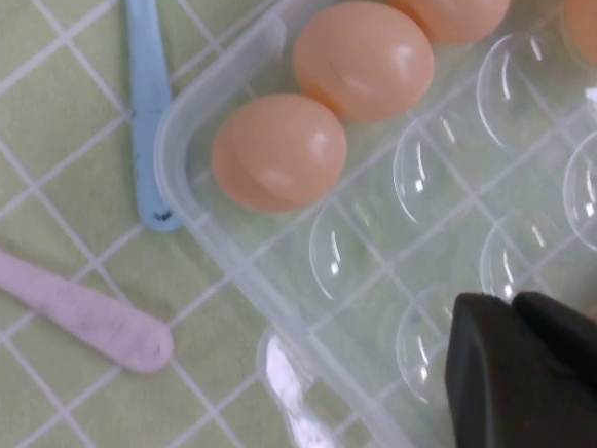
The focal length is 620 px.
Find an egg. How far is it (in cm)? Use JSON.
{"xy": [363, 57], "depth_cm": 22.1}
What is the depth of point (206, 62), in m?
0.256
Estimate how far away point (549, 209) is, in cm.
26.8
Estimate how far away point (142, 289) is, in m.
0.267
